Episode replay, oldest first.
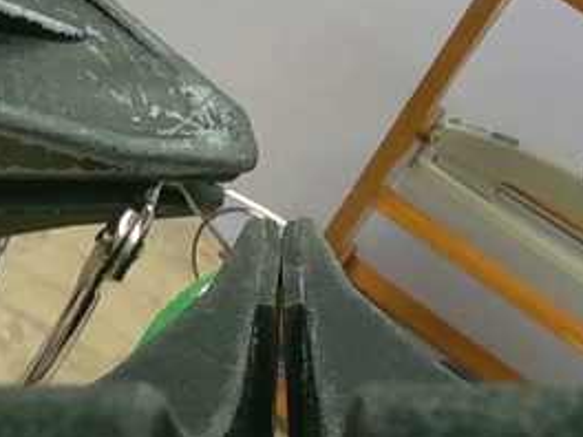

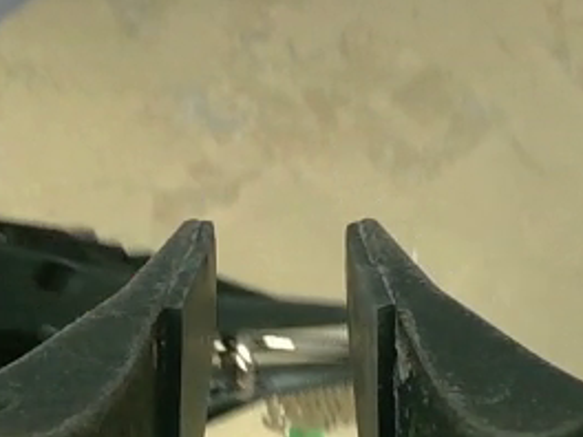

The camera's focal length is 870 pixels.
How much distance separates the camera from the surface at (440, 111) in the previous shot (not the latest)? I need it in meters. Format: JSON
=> {"answer_m": 0.527}
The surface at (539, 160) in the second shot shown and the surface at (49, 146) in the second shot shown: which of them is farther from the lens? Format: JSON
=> {"answer": "surface at (49, 146) in the second shot shown"}
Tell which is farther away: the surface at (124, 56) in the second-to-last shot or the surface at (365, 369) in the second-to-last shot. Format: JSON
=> {"answer": "surface at (124, 56) in the second-to-last shot"}
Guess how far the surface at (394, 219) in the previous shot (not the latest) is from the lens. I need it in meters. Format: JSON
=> {"answer_m": 0.424}
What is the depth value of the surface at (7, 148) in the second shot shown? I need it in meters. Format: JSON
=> {"answer_m": 0.626}
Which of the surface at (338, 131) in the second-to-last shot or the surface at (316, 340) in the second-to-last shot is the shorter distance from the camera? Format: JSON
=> {"answer": "surface at (316, 340) in the second-to-last shot"}
